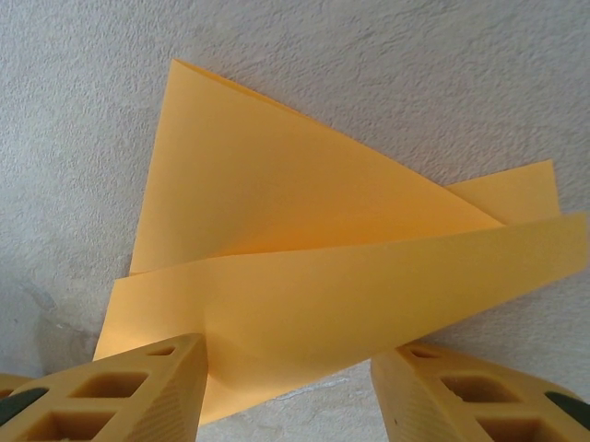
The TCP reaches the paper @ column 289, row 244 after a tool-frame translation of zero centimetres left, three centimetres up and zero centimetres back.
